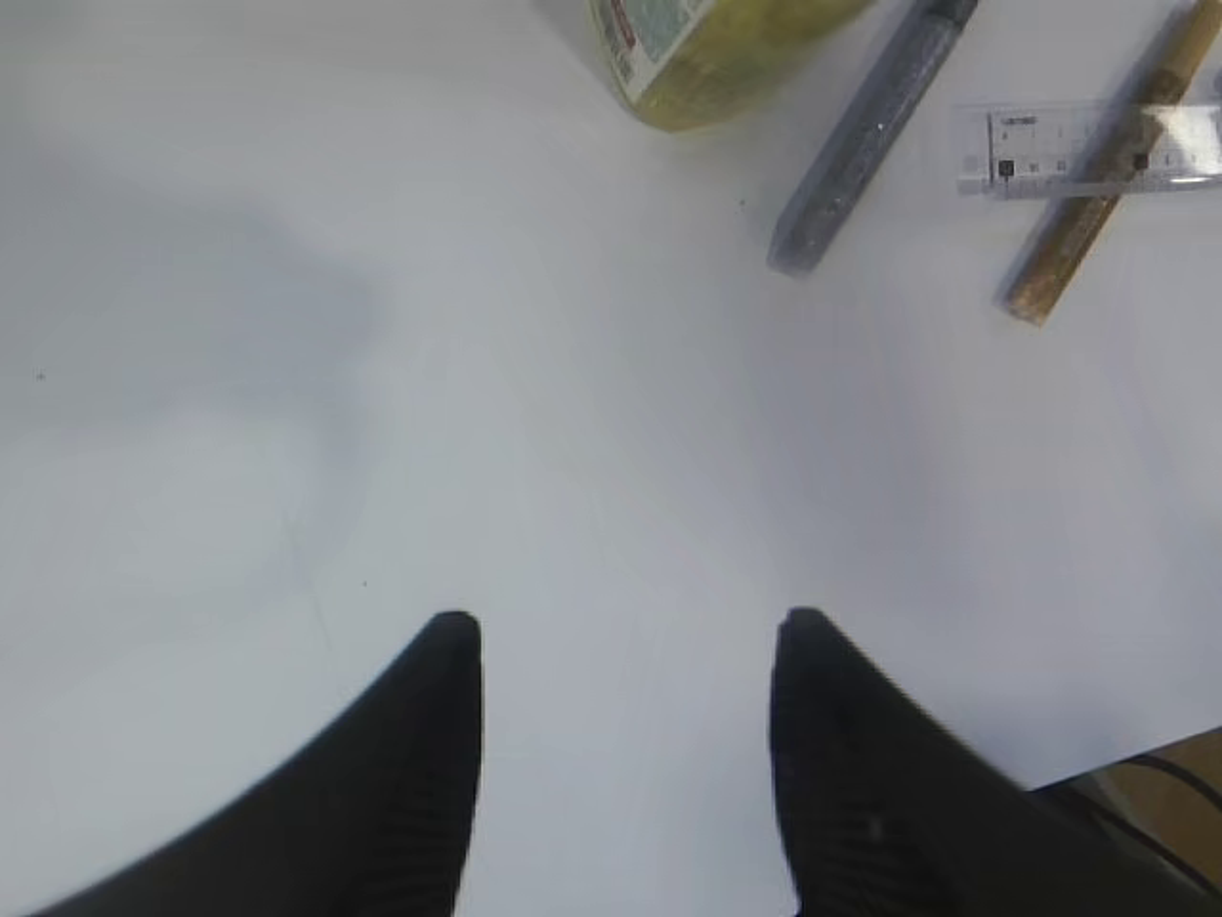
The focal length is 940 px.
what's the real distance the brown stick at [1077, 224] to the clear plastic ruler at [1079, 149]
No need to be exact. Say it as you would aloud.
three centimetres

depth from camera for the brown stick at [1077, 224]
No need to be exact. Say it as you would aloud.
thirty-three centimetres

